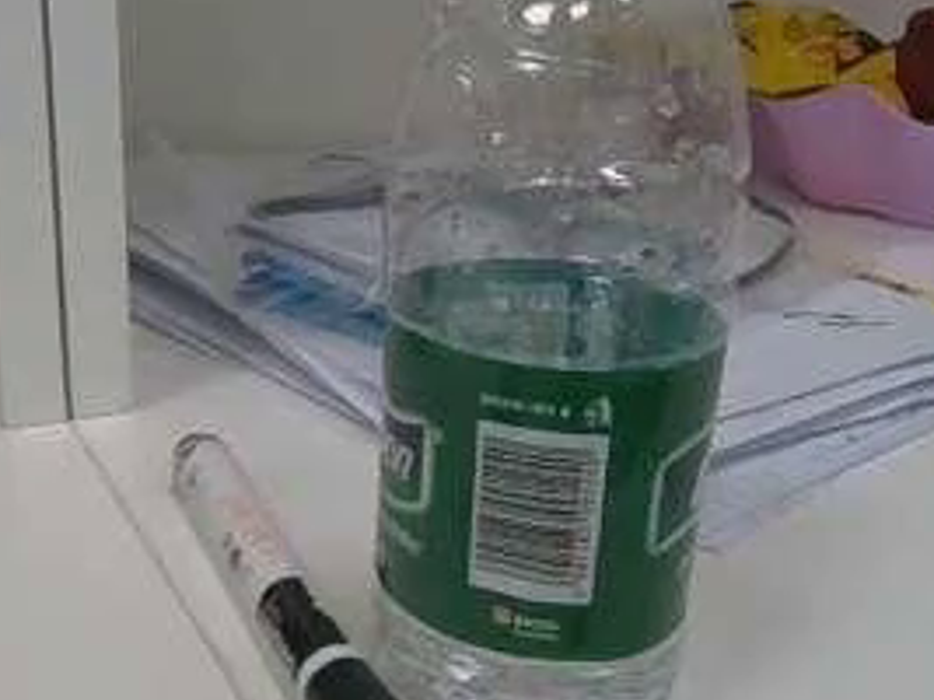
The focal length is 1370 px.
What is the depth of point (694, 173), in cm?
20.4
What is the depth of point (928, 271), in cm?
52.9
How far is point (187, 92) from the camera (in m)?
0.600
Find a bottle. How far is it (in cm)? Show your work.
Pixel: (575, 134)
Endpoints: (389, 201), (729, 245)
Size in the image = √((729 - 389)² + (245 - 201)²) = 343 px
Real size ≈ 5.4 cm
Depth = focal length × real size / size in the image = 1370 × 5.4 / 343 = 21.6 cm
